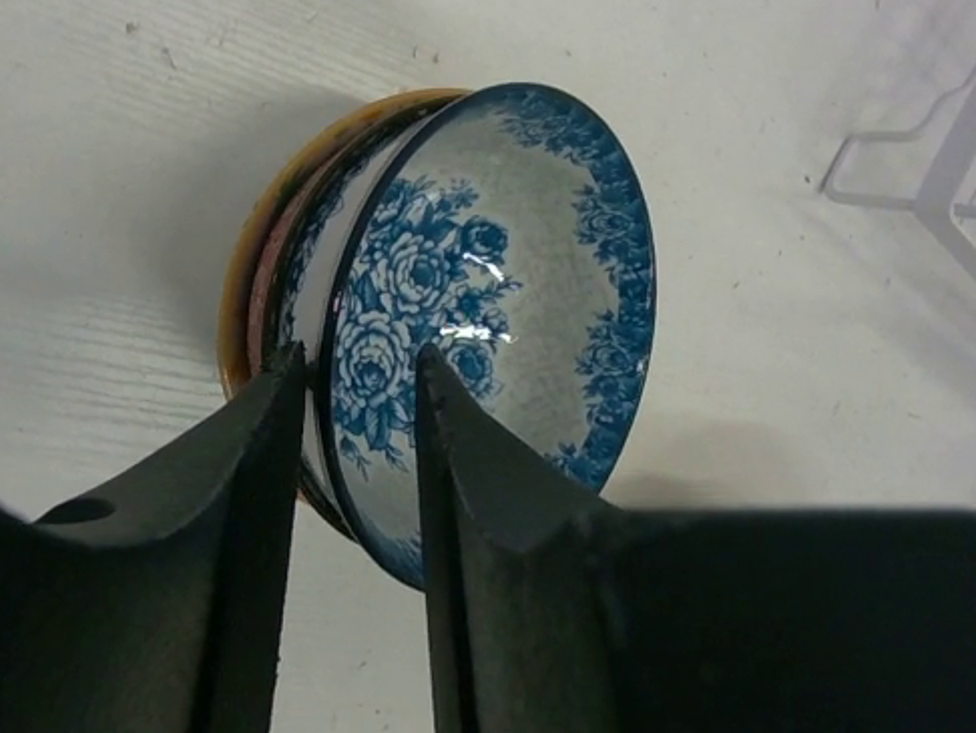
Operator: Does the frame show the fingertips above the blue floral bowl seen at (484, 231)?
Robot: No.
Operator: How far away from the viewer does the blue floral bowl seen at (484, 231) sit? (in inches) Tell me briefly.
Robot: Approximately 8.5 in.
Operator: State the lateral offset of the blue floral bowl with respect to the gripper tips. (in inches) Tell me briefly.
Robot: 1.3 in to the right, roughly.
